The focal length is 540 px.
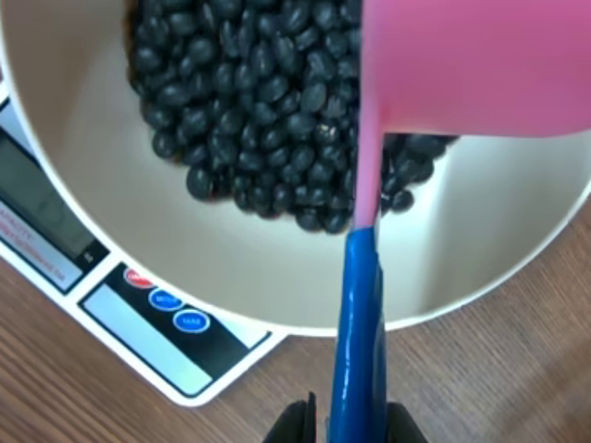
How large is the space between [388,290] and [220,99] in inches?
3.32

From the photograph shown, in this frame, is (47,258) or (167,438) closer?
(47,258)

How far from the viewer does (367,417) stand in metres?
0.07

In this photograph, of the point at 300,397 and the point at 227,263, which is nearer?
the point at 227,263

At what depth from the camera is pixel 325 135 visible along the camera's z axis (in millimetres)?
184

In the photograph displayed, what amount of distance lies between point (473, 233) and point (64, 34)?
0.14 meters

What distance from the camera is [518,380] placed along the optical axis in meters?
0.28

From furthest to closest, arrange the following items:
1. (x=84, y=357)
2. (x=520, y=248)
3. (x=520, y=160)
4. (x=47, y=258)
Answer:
(x=84, y=357) > (x=47, y=258) > (x=520, y=160) > (x=520, y=248)

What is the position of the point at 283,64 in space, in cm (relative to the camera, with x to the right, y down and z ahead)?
(-0.3, -5.0, 17.4)

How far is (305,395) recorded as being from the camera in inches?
10.87

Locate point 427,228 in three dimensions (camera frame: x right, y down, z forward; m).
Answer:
(0.049, 0.003, 0.195)

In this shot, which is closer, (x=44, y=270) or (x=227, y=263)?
(x=227, y=263)

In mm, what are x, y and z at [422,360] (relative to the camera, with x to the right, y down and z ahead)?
(66, 72, 273)

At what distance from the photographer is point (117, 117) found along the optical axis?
0.18 metres

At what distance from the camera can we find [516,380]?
277 millimetres

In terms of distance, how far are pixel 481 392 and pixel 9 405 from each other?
23.8 centimetres

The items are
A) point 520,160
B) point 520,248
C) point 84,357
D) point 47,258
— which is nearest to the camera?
point 520,248

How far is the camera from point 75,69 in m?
0.16

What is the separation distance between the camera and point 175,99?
0.611ft

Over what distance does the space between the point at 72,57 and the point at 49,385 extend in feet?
0.58

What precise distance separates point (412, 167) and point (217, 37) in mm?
81

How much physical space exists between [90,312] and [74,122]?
0.372ft

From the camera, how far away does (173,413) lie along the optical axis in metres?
0.28
